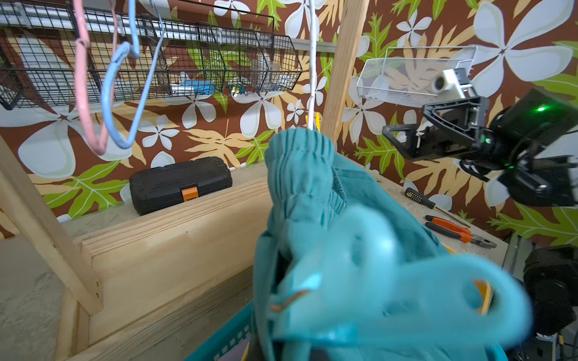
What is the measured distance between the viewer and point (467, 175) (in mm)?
638

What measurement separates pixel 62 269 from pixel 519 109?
26.98 inches

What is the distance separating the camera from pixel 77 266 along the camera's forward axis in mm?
295

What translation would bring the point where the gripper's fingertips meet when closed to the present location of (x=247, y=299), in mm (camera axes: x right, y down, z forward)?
(-74, 160, 282)

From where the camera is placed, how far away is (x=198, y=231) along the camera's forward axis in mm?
485

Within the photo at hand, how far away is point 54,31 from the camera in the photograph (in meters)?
0.369

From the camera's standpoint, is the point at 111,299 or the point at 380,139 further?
the point at 380,139

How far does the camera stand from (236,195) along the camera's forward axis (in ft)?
1.859

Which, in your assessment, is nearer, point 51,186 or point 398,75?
point 51,186

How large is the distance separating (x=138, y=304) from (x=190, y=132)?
42.9 centimetres

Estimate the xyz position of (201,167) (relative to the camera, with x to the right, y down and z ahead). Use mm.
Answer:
(-256, -30, 599)

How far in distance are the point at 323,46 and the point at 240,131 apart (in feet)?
1.433

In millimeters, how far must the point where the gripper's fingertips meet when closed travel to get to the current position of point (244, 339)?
216

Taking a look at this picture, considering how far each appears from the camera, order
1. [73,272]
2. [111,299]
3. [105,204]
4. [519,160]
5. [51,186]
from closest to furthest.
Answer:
1. [73,272]
2. [519,160]
3. [111,299]
4. [51,186]
5. [105,204]

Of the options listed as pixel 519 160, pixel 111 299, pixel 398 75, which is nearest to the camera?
pixel 519 160

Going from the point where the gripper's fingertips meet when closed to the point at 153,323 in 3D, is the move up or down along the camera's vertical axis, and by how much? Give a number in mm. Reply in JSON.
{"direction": "down", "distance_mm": 145}

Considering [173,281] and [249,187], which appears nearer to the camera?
[173,281]

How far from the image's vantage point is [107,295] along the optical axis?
35.5cm

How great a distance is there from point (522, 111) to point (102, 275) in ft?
2.475

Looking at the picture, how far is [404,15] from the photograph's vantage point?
65.3 cm

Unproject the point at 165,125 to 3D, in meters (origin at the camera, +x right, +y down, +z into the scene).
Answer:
(-0.339, -0.139, 0.563)

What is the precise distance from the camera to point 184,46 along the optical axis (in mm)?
504

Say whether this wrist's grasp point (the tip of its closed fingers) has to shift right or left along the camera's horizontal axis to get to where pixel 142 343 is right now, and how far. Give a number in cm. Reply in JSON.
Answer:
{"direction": "left", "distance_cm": 21.1}

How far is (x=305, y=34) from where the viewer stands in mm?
715

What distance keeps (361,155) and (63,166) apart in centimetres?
96.9

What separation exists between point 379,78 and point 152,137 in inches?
30.96

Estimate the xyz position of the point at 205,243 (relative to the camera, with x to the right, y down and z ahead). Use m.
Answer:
(-0.186, 0.138, 0.460)
